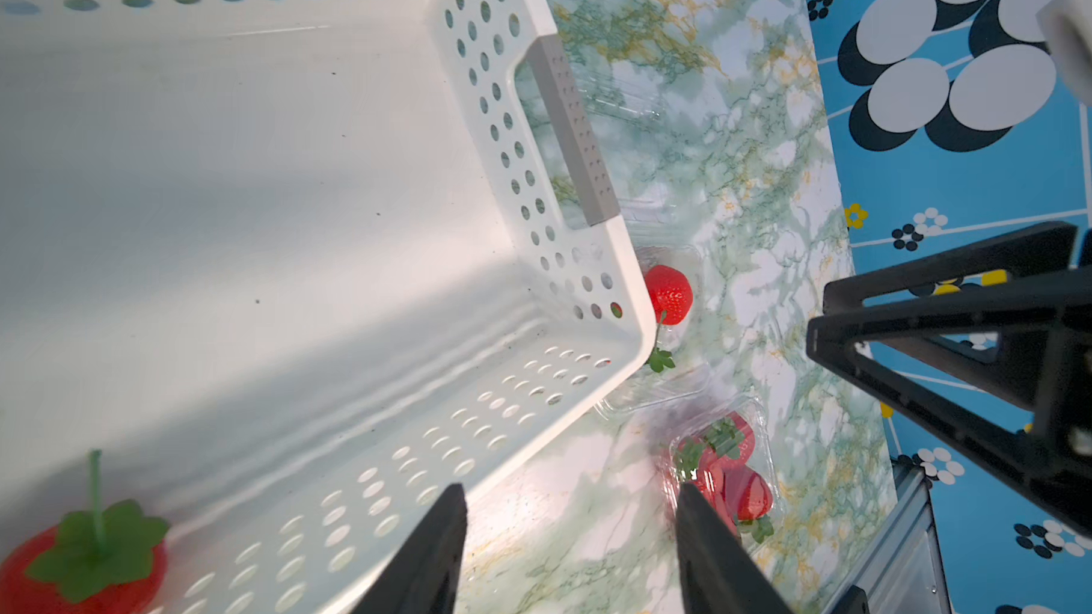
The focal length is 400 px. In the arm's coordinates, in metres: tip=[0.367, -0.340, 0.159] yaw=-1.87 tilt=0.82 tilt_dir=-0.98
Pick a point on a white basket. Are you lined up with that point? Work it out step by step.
White basket: at (289, 294)
Where the gripper would land if lowered vertically: (411, 416)
Error right in the image ≈ -0.057 m
Error up in the image ≈ 0.057 m
Image right, in the arm's axes = (cos(yaw), sin(yaw)) = (cos(-1.87), sin(-1.87)) = (-0.295, -0.956)
Image up, in the arm's axes = (-sin(yaw), cos(yaw)) = (0.956, -0.295)
Move = error right × image right + error up × image up = -0.057 × (-0.295, -0.956) + 0.057 × (0.956, -0.295) = (0.071, 0.038) m
Target = tip + move = (0.367, -0.340) + (0.071, 0.038) = (0.438, -0.302) m
Length of the move = √(0.071² + 0.038²) = 0.081 m
Lined up (within 0.02 m)? 0.081 ≥ 0.02, so no
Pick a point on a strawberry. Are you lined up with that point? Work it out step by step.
Strawberry: at (113, 548)
Where the gripper would land if lowered vertically: (411, 416)
Error right in the image ≈ -0.100 m
Error up in the image ≈ -0.028 m
Image right, in the arm's axes = (cos(yaw), sin(yaw)) = (cos(-1.87), sin(-1.87)) = (-0.295, -0.956)
Image up, in the arm's axes = (-sin(yaw), cos(yaw)) = (0.956, -0.295)
Move = error right × image right + error up × image up = -0.100 × (-0.295, -0.956) + (-0.028) × (0.956, -0.295) = (0.003, 0.104) m
Target = tip + move = (0.367, -0.340) + (0.003, 0.104) = (0.370, -0.236) m
Length of the move = √(0.003² + 0.104²) = 0.104 m
Lined up (within 0.02 m)? 0.104 ≥ 0.02, so no
